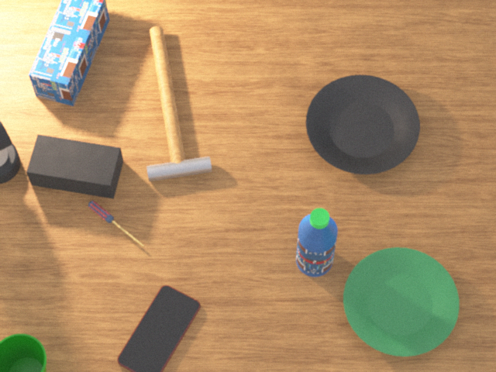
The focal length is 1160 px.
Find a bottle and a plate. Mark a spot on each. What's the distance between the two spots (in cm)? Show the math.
Bottle: pixel (316, 243), depth ~ 181.0 cm
Plate: pixel (401, 301), depth ~ 190.1 cm
Gap across the image ~ 17.6 cm
Depth gap = 190.1 - 181.0 = 9.1 cm
Straight-line distance = sqrt(gap across the image**2 + depth gap**2) = sqrt(17.6**2 + 9.1**2) = 19.8 cm
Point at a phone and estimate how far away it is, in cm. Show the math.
Position in the image: (159, 331)
Opposite edges: (140, 321), (178, 344)
Size in the image = sqrt((178 - 140)**2 + (344 - 321)**2) = 44 px
Real size ~ 7.5 cm
Distance from the camera = focal length * real size / size in the image = 1160 * 7.5 / 44 = 197.7 cm
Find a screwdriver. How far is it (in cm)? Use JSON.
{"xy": [108, 218], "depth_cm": 195.9}
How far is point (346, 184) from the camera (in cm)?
200.0
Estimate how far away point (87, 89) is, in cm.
208.6
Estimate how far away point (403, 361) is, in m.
1.86
